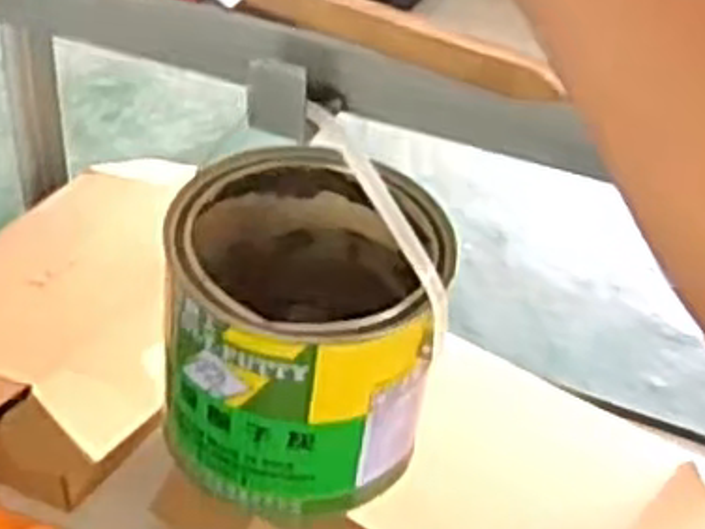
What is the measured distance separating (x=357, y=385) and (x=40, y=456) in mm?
484

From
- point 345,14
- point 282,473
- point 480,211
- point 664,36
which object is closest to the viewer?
point 664,36

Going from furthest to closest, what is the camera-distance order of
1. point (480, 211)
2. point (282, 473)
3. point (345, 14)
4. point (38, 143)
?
1. point (480, 211)
2. point (38, 143)
3. point (282, 473)
4. point (345, 14)

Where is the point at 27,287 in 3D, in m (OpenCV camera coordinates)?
(-0.306, 0.022, 1.167)

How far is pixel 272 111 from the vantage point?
24.08 inches

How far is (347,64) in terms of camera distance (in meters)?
0.62

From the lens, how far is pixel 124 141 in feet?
6.24

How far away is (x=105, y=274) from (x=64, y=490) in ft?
0.66

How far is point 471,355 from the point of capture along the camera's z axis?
116.6cm

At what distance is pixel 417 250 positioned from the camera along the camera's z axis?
0.65 meters

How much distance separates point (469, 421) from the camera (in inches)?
44.77

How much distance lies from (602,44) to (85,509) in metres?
0.84

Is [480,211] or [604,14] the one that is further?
[480,211]

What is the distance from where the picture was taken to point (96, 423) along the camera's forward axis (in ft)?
3.39

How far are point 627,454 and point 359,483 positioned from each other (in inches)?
17.11

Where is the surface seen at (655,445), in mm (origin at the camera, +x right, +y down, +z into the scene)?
(268, 160, 1068)

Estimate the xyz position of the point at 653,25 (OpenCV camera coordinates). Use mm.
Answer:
(95, -76, 381)

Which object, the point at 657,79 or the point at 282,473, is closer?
the point at 657,79

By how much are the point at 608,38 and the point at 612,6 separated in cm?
1.0

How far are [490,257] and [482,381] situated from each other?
47.5 centimetres

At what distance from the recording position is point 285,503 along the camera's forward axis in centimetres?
70.8

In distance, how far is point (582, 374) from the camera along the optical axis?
1447 mm
